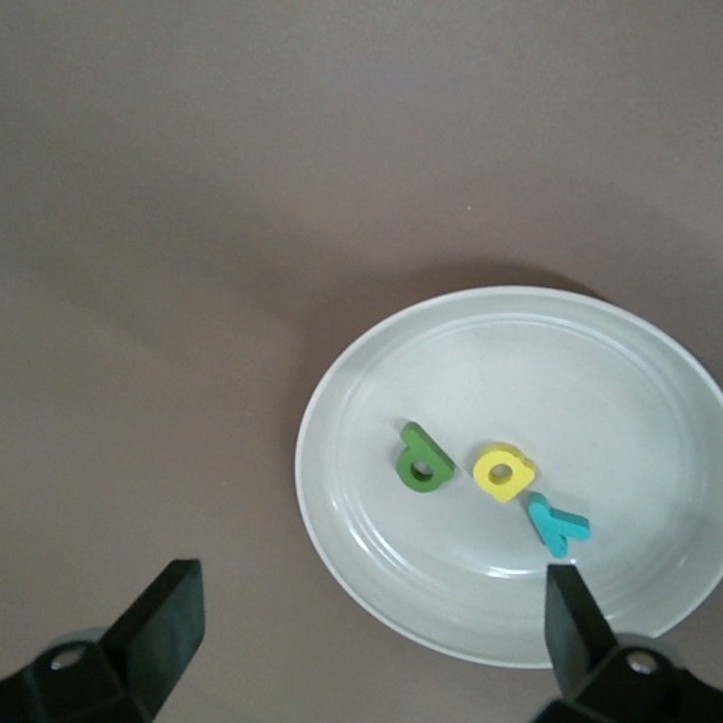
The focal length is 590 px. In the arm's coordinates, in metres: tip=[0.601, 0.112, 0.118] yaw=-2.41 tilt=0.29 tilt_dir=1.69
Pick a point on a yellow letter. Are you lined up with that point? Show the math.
Yellow letter: pixel (503, 472)
Where the gripper would land: (434, 407)
Gap right in the image ≈ 0.033 m
Gap up in the image ≈ -0.032 m
Image right, in the arm's axes = (cos(yaw), sin(yaw)) = (cos(-2.41), sin(-2.41)) = (-0.744, -0.668)
Image up, in the arm's axes = (-sin(yaw), cos(yaw)) = (0.668, -0.744)
Move = gap right × image right + gap up × image up = 0.033 × (-0.744, -0.668) + (-0.032) × (0.668, -0.744) = (-0.046, 0.002) m
New position = tip + move = (0.601, 0.112) + (-0.046, 0.002) = (0.555, 0.114) m
Distance to move = √((-0.046)² + 0.002²) = 0.046 m
Lined up (within 0.02 m)? 0.046 ≥ 0.02, so no
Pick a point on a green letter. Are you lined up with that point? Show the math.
Green letter: pixel (422, 460)
Where the gripper would land: (434, 407)
Gap right in the image ≈ -0.005 m
Gap up in the image ≈ -0.026 m
Image right, in the arm's axes = (cos(yaw), sin(yaw)) = (cos(-2.41), sin(-2.41)) = (-0.744, -0.668)
Image up, in the arm's axes = (-sin(yaw), cos(yaw)) = (0.668, -0.744)
Move = gap right × image right + gap up × image up = -0.005 × (-0.744, -0.668) + (-0.026) × (0.668, -0.744) = (-0.014, 0.023) m
New position = tip + move = (0.601, 0.112) + (-0.014, 0.023) = (0.587, 0.135) m
Distance to move = √((-0.014)² + 0.023²) = 0.027 m
Lined up (within 0.02 m)? 0.027 ≥ 0.02, so no
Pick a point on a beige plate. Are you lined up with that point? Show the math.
Beige plate: pixel (686, 378)
Where the gripper would land: (434, 407)
Gap right in the image ≈ 0.103 m
Gap up in the image ≈ 0.025 m
Image right, in the arm's axes = (cos(yaw), sin(yaw)) = (cos(-2.41), sin(-2.41)) = (-0.744, -0.668)
Image up, in the arm's axes = (-sin(yaw), cos(yaw)) = (0.668, -0.744)
Move = gap right × image right + gap up × image up = 0.103 × (-0.744, -0.668) + 0.025 × (0.668, -0.744) = (-0.060, -0.087) m
New position = tip + move = (0.601, 0.112) + (-0.060, -0.087) = (0.541, 0.025) m
Distance to move = √((-0.060)² + (-0.087)²) = 0.106 m
Lined up (within 0.02 m)? 0.106 ≥ 0.02, so no
